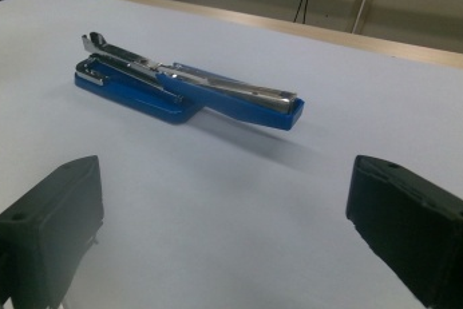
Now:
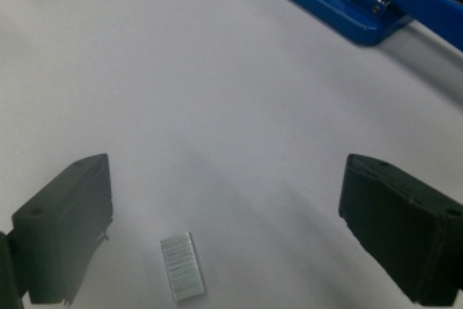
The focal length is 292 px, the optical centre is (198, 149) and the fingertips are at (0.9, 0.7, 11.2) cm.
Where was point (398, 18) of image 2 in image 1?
[191, 104]
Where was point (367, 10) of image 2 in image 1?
[171, 102]
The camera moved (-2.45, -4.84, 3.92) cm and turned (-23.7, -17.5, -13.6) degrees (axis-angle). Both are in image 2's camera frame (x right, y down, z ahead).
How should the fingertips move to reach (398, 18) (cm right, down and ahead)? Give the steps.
In image 1: (191, 104)
Lens distortion: small
Without the rotation = (191, 104) rotated by (23.7, 17.5, 13.6) degrees = (320, -31)
Shift in x = 320 - 398 = -78 px
Pixels from centre = 320 - 198 = 122 px
Depth = (focal length * move right - pixels from centre * move ahead) / shift = (292 * (-2.45) - 122 * 3.92) / (-78) = (-715.4 - 478.24) / (-78) = -1193.64 / (-78) = 15.3 cm
Right of the camera: about 10.6 cm
Down from the camera: about -7.0 cm
From the fingertips = (right, down, depth) - fingertips = (10.6, -7.0, 15.3) - (0.9, 0.7, 11.2) = (9.7, -7.7, 4.1) cm
Between the fingers? no
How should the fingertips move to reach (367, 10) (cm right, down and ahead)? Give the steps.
In image 1: (171, 102)
Lens distortion: small
Without the rotation = (171, 102) rotated by (23.7, 17.5, 13.6) degrees = (296, -37)
Shift in x = 296 - 367 = -71 px
Pixels from centre = 296 - 198 = 98 px
Depth = (focal length * move right - pixels from centre * move ahead) / shift = (292 * (-2.45) - 98 * 3.92) / (-71) = (-715.4 - 384.16) / (-71) = -1099.56 / (-71) = 15.5 cm
Right of the camera = (x - centre x) * depth / focal length = (367 - 198) * 15.5 / 292 = 9.0 cm
Down from the camera = (y - centre y) * depth / focal length = (10 - 149) * 15.5 / 292 = -7.4 cm
From the fingertips = (right, down, depth) - fingertips = (9.0, -7.4, 15.5) - (0.9, 0.7, 11.2) = (8.1, -8.1, 4.3) cm
Between the fingers? no
